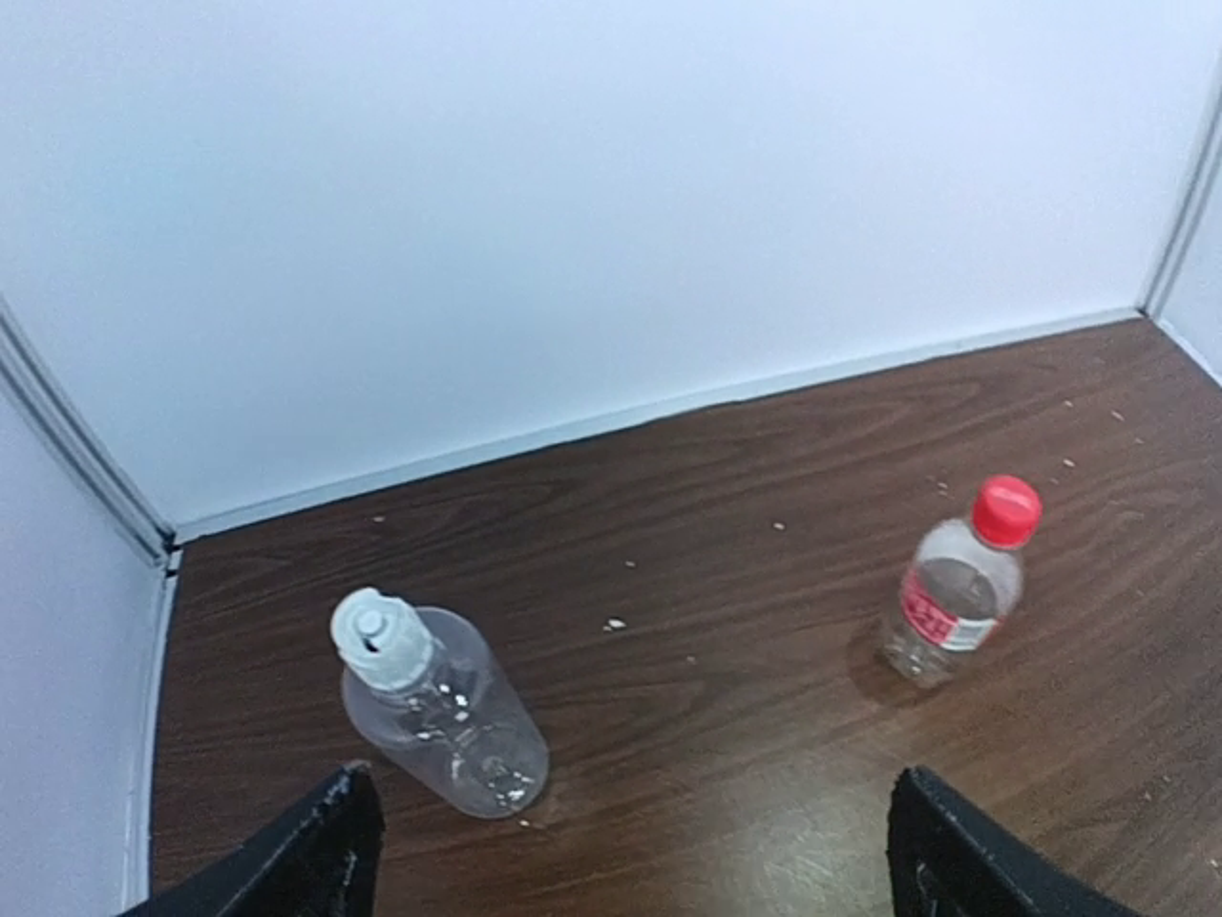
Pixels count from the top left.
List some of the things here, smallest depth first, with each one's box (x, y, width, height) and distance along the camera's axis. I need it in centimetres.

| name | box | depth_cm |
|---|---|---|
| clear bottle white cap | [330, 588, 105, 104] | 21.2 |
| plastic bottle red cap | [972, 476, 71, 72] | 25.6 |

